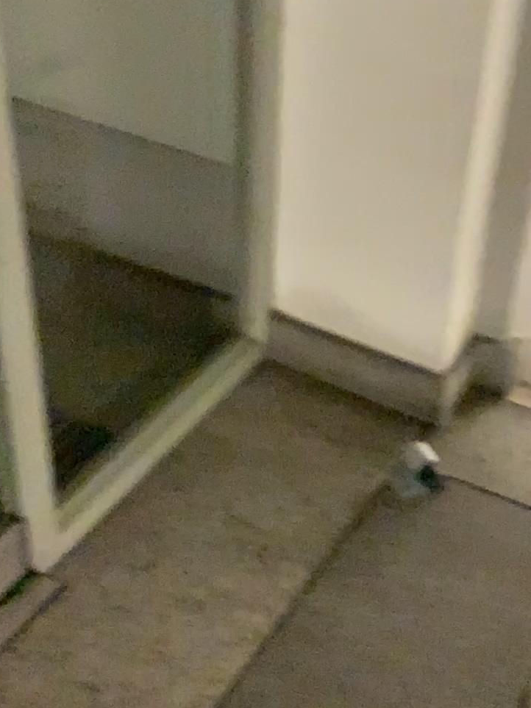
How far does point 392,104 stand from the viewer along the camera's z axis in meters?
1.87

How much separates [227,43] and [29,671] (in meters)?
1.15

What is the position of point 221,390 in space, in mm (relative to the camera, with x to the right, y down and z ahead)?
(-79, 67, 2162)

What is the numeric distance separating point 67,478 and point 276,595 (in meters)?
0.39

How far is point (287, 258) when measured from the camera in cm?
215

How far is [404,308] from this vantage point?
6.78 ft

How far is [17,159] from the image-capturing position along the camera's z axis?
259 centimetres

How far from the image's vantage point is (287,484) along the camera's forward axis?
1975 millimetres

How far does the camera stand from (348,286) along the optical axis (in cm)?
212

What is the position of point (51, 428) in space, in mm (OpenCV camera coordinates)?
(-356, 125, 1980)

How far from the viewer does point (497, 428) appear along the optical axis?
6.85 feet

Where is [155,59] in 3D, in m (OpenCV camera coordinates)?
(-0.21, -0.56, 2.26)

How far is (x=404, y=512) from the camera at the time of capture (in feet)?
6.35

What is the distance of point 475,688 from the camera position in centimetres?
164
